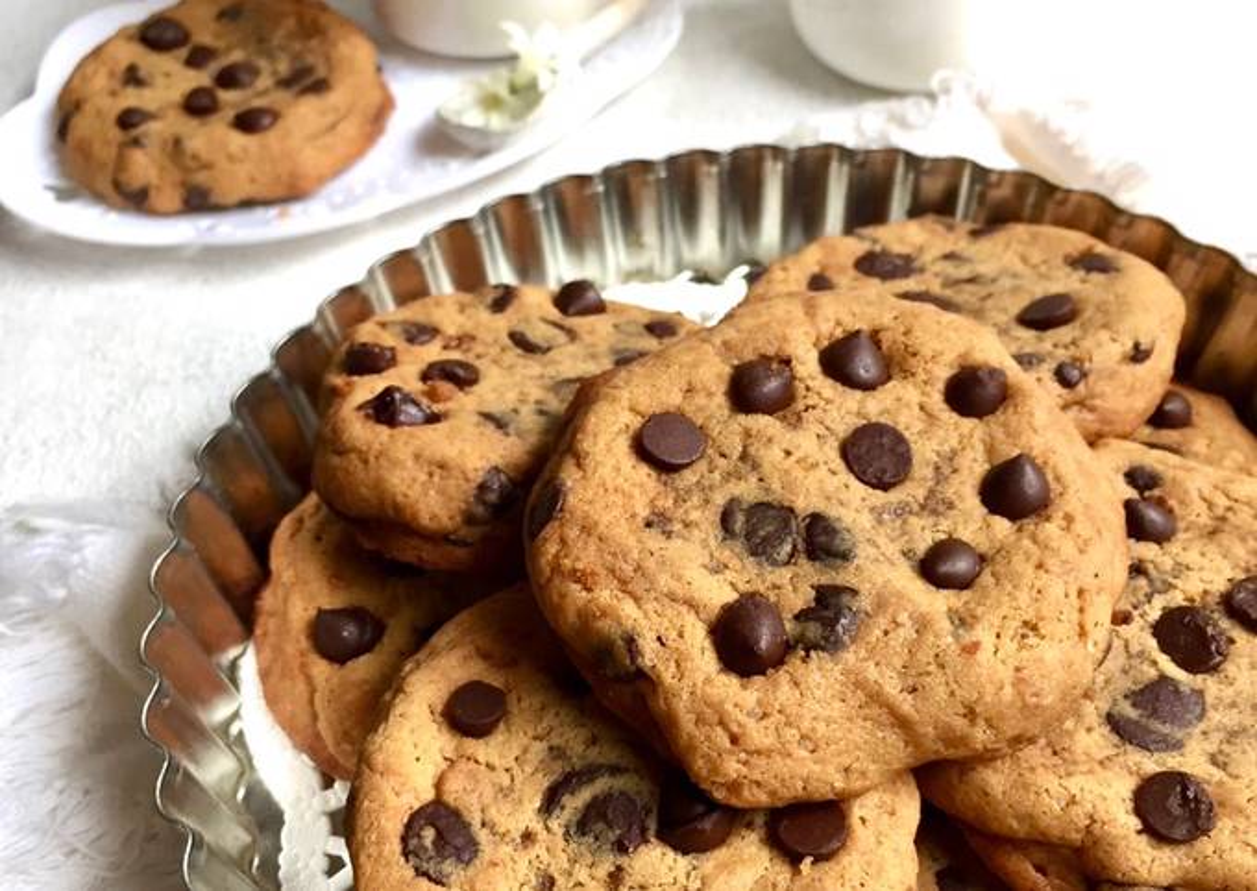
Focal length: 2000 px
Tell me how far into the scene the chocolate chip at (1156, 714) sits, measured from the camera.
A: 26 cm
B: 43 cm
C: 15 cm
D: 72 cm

A

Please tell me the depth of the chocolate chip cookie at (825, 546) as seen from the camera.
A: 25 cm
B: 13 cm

A

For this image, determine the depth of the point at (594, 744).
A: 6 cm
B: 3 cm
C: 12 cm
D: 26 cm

D

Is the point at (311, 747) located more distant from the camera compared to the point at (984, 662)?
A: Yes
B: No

A

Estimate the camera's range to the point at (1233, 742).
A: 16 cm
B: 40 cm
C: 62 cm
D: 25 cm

D

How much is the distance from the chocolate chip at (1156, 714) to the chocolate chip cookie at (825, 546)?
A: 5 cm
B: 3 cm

A

